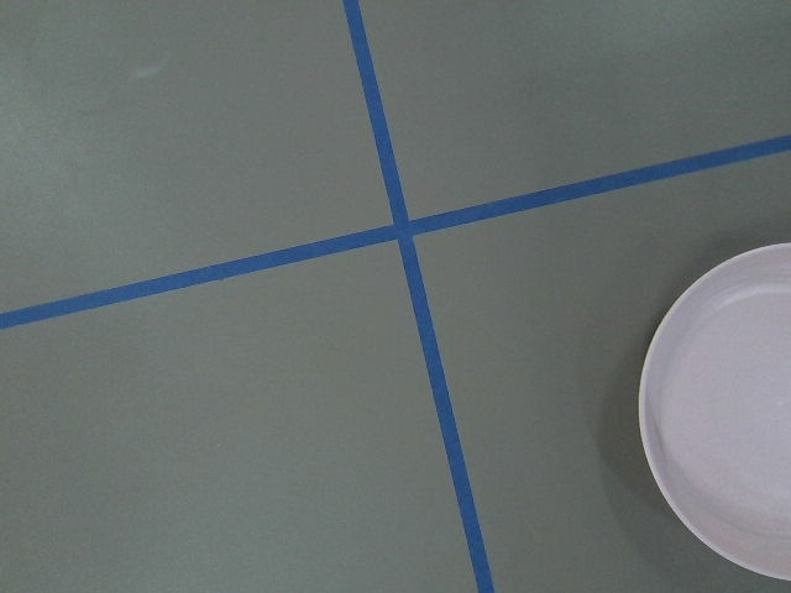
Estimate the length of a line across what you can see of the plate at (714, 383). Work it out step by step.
Real size ≈ 16.7 cm
Edges: (714, 268), (714, 550)
Size in pixels = 550 - 268 = 282 px
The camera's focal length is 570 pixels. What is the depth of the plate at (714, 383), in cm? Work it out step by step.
Distance from the camera = focal length × real size / size in pixels = 570 × 16.7 / 282 = 33.8 cm
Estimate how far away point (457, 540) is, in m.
0.37
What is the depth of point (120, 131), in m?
0.39
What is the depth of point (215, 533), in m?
0.37
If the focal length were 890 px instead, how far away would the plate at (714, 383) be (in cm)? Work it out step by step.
Distance from the camera = focal length × real size / size in pixels = 890 × 16.7 / 282 = 52.7 cm
